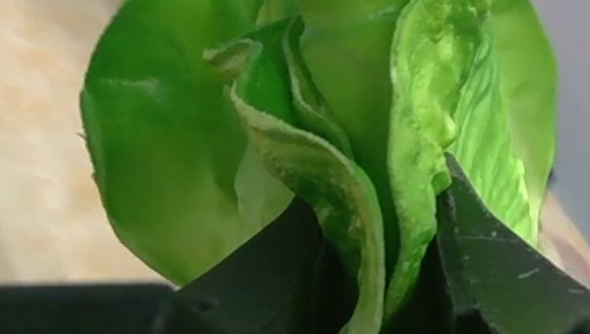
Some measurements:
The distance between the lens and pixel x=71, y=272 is 52.7cm.
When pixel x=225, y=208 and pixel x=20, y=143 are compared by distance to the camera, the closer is pixel x=225, y=208.
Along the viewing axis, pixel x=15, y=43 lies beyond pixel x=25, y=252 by 9.1cm.
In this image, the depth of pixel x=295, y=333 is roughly 8.2cm.
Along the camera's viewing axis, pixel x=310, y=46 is 10.0cm out.
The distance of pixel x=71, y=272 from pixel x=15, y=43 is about 20.8cm.
